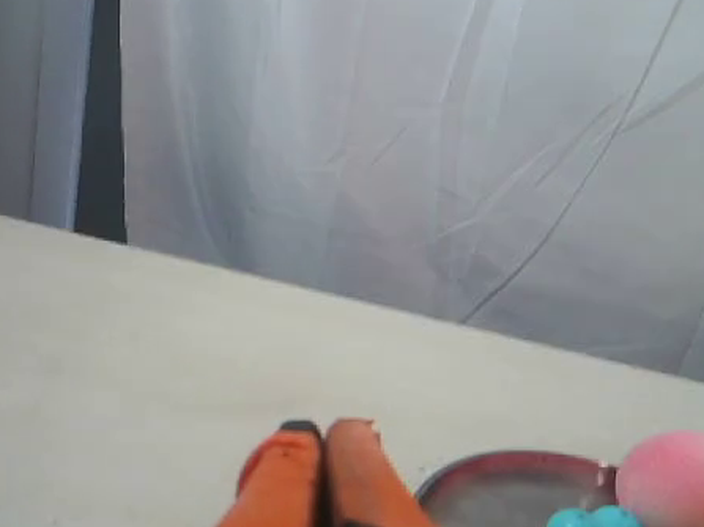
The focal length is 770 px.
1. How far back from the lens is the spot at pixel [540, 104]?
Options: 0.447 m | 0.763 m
0.763 m
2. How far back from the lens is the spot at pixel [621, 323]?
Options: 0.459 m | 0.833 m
0.833 m
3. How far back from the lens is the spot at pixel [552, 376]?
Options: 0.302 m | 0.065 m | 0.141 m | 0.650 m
0.650 m
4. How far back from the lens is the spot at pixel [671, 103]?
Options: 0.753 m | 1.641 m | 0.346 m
0.753 m
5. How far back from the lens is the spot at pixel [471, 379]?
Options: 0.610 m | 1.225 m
0.610 m
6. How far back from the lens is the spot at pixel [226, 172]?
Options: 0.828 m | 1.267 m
0.828 m
